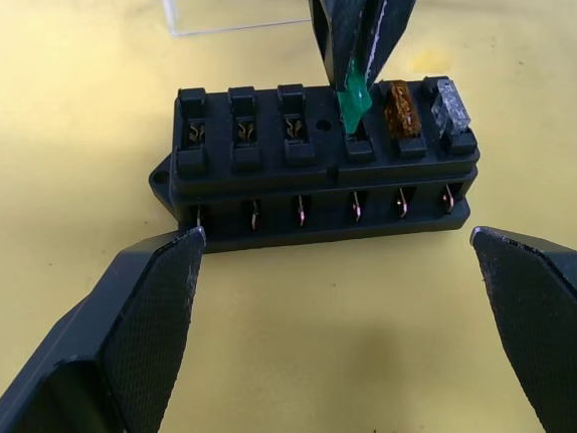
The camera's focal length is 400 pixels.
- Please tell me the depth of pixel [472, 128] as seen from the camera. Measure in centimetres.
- 17.3 centimeters
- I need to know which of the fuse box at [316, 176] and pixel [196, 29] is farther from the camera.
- Pixel [196, 29]
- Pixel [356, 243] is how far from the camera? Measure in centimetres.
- 14.7 centimeters
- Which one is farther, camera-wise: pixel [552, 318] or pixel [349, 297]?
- Pixel [349, 297]
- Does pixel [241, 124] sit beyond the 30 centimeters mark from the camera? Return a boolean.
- False
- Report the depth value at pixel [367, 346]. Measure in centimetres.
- 12.6 centimeters
